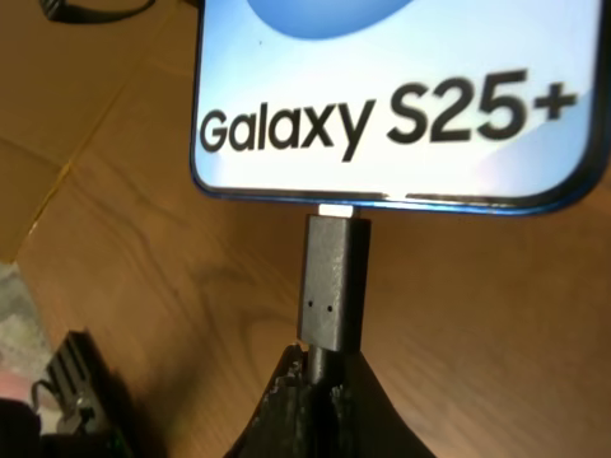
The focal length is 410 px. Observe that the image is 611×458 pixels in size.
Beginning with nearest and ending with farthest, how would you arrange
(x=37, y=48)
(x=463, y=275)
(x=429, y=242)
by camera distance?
(x=463, y=275)
(x=429, y=242)
(x=37, y=48)

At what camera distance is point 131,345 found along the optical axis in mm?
489

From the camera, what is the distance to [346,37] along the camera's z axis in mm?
71

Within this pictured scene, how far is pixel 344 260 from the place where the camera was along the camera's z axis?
0.256 feet

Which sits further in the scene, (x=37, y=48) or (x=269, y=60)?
(x=37, y=48)

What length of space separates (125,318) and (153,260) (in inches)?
3.12

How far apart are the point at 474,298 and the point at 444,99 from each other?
25.7 centimetres

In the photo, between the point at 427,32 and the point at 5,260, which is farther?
the point at 5,260

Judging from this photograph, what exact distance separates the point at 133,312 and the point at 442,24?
0.523 m

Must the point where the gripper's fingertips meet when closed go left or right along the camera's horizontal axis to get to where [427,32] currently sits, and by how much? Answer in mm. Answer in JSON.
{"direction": "right", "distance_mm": 18}

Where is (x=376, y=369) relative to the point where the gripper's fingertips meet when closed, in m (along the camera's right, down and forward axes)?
(0.053, 0.071, 0.215)

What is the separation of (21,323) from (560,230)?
3.379 feet

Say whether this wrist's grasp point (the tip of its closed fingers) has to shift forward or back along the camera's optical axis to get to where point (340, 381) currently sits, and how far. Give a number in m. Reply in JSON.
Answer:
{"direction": "back", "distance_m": 0.020}

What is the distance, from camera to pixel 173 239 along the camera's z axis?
0.515 meters

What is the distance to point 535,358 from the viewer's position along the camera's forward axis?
0.255 meters

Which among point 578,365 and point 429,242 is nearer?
point 578,365

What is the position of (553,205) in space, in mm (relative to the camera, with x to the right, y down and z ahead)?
(33, -3, 55)

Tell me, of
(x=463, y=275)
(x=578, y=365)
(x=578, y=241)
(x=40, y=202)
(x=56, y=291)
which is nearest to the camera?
(x=578, y=365)

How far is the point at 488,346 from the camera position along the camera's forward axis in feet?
0.895

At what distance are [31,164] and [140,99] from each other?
0.244 m

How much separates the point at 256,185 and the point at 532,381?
0.248m

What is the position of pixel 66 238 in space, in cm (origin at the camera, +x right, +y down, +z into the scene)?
(-39.5, 1.6, 68.3)

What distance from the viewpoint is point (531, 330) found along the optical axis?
0.262 meters

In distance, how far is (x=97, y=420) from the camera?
1.455ft

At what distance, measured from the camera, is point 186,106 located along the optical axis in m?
0.621

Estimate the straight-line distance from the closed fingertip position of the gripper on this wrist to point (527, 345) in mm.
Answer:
221

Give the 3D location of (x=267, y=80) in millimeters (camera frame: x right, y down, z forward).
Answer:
(-7, -29, 80)
